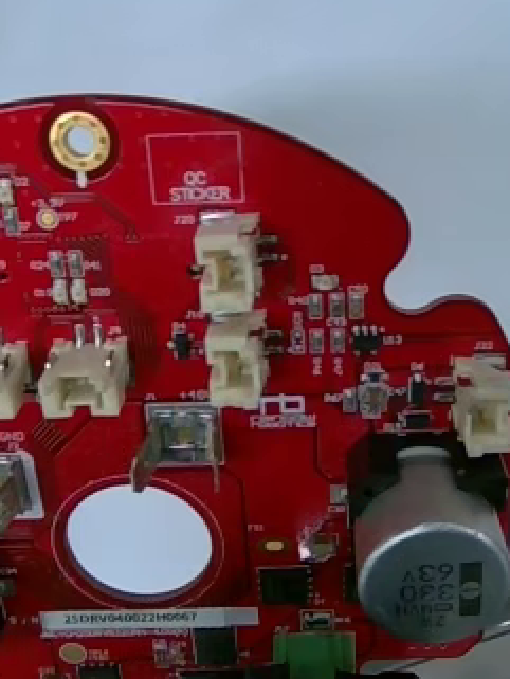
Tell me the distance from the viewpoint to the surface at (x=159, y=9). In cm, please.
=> 16 cm.
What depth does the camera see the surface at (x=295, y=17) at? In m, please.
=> 0.16 m.
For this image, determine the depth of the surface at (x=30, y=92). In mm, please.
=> 160 mm.
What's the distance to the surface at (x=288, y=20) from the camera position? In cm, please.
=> 16 cm.
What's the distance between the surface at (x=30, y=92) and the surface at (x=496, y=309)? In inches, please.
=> 4 in.
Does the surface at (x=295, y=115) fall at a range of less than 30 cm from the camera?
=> Yes.
